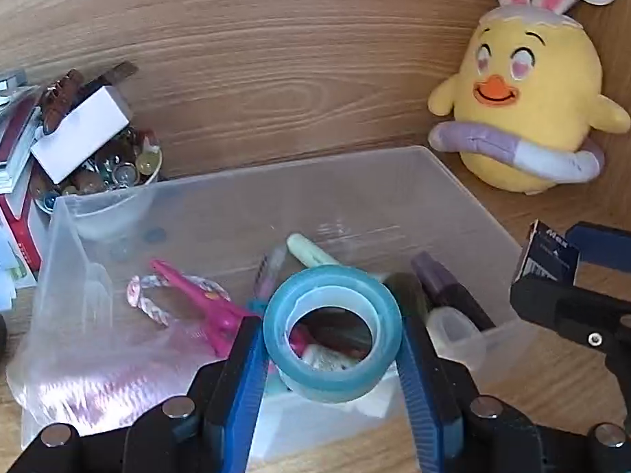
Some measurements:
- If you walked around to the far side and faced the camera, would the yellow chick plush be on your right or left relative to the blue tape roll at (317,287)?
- left
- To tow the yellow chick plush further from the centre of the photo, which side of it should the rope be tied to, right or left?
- right
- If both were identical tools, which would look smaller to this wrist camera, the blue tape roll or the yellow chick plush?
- the yellow chick plush
